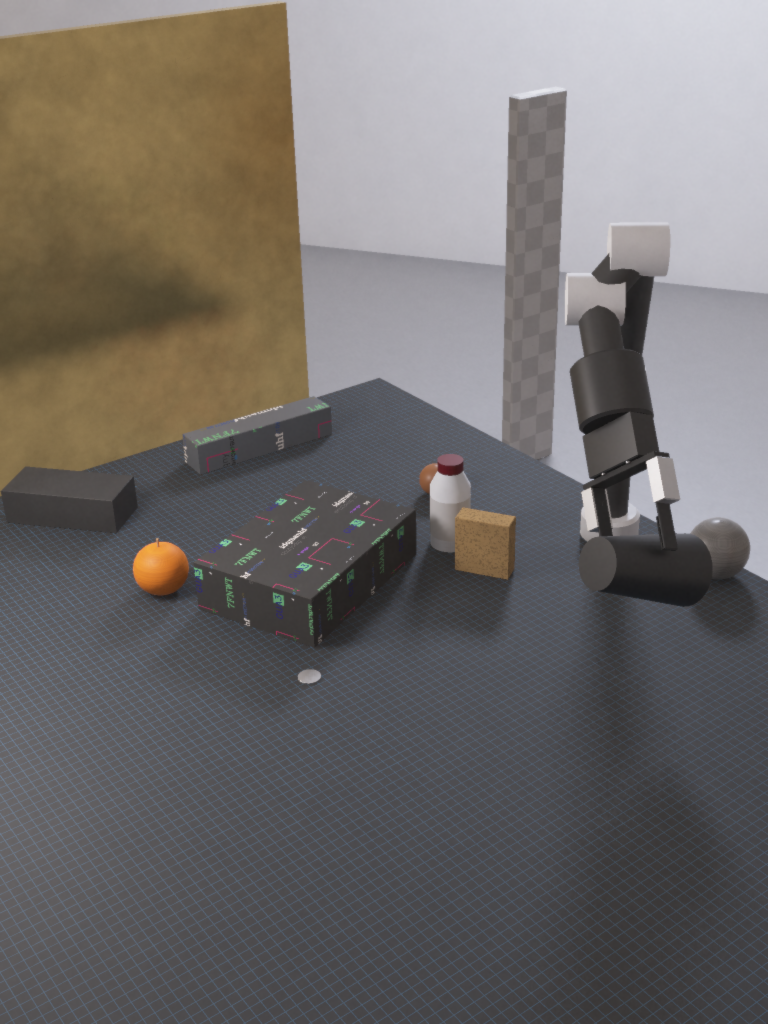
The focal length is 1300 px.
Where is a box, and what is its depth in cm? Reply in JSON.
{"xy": [256, 434], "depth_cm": 174.0}
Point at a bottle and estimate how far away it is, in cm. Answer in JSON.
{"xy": [447, 500], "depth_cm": 149.3}
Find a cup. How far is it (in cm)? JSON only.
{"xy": [648, 568], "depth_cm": 119.1}
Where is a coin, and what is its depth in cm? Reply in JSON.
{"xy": [309, 676], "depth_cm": 131.7}
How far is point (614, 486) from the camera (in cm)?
149.5
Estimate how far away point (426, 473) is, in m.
1.630
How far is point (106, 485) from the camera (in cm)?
159.7
